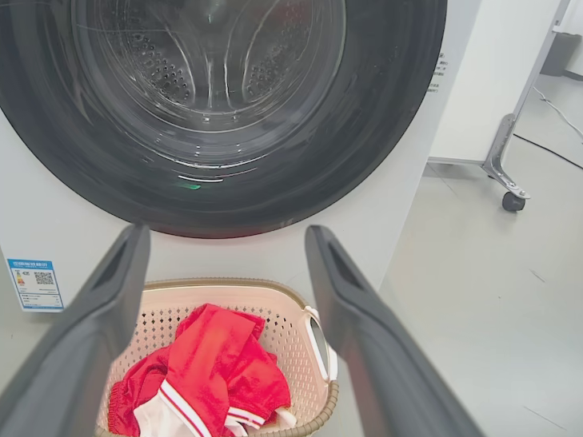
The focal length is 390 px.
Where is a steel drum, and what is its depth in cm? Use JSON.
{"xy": [207, 44], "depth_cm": 48.0}
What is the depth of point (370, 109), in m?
0.445
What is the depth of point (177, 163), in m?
0.500
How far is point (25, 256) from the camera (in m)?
0.579
